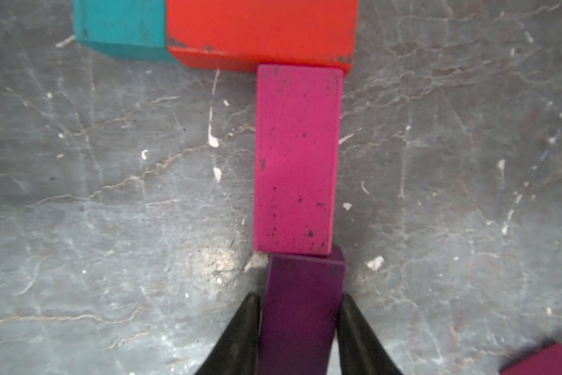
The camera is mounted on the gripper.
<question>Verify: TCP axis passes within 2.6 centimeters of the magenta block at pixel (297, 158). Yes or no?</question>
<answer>no</answer>
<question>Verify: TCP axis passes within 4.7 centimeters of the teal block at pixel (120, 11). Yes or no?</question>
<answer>no</answer>
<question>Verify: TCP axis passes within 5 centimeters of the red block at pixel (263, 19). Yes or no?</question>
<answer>no</answer>
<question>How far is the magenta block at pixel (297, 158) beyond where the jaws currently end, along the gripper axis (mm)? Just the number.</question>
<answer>8</answer>
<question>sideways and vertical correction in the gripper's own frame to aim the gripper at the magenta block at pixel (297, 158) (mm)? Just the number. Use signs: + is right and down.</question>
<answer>-2, -58</answer>
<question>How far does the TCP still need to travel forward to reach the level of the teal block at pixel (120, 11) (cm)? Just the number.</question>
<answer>1.9</answer>
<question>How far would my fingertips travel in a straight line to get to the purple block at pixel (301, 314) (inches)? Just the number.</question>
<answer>0.5</answer>
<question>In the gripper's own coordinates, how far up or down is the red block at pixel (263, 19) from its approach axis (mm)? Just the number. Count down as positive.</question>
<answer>-97</answer>
